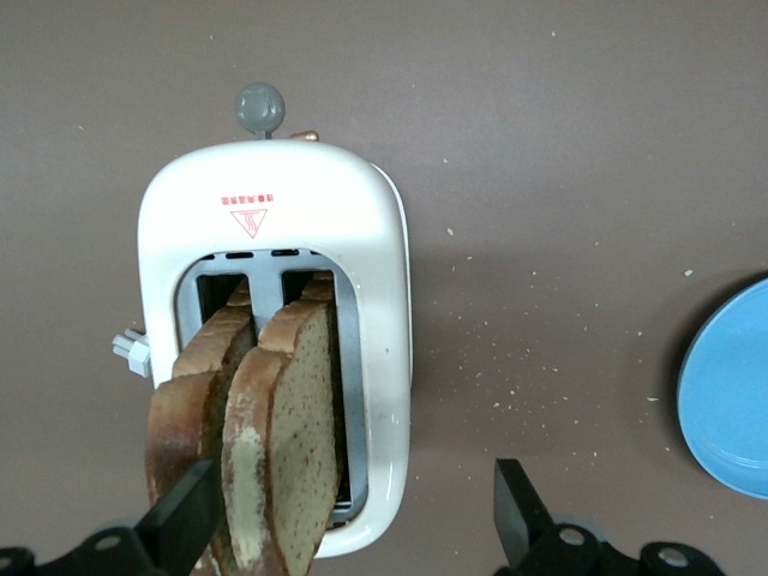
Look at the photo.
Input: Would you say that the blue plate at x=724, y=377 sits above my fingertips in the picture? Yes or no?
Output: yes
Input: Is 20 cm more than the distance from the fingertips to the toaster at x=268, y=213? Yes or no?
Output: yes
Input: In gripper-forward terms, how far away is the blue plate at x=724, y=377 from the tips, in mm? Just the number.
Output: 217
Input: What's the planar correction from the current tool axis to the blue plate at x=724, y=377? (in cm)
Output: right: 28.8 and down: 2.7
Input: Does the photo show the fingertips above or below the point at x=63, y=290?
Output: below
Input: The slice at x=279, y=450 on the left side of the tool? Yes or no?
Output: yes
